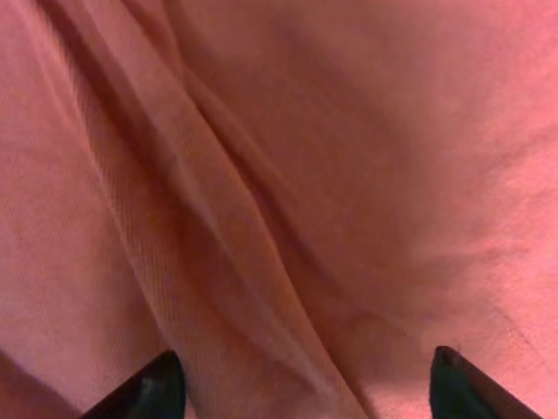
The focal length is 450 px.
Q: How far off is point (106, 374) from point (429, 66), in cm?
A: 10.8
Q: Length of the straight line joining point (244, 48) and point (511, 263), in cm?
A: 8.7
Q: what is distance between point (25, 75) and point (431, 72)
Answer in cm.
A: 9.7
